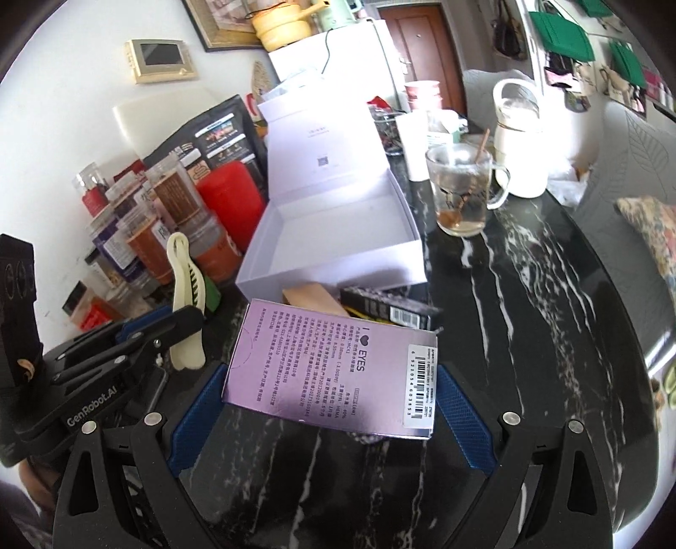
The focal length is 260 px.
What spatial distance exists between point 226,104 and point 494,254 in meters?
0.54

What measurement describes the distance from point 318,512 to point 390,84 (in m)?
1.24

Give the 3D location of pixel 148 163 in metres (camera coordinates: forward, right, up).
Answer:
(0.387, -0.375, 0.254)

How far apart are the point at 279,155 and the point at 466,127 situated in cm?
57.4

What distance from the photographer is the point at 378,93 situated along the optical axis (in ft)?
2.78

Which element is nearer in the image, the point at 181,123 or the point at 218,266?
the point at 218,266

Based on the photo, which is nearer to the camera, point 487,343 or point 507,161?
point 487,343

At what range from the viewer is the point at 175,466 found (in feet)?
0.17

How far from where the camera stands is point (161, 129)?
421mm

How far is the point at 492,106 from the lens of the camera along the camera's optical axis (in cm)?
54.0

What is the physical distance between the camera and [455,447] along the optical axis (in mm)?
163

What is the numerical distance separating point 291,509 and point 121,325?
0.659 feet

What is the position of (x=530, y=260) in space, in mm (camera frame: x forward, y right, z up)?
(253, 245, 35)

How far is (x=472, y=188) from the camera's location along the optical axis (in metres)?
0.25

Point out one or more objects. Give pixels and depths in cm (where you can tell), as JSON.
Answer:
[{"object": "tan box", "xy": [313, 298], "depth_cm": 26.5}, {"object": "black barcoded box", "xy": [389, 308], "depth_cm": 22.8}, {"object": "red canister", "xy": [233, 203], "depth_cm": 39.0}, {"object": "glass mug", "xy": [461, 190]}, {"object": "flat purple carton", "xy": [330, 368], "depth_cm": 10.3}]

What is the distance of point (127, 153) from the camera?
359 millimetres

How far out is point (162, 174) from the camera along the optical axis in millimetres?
288

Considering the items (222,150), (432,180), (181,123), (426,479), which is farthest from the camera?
(181,123)
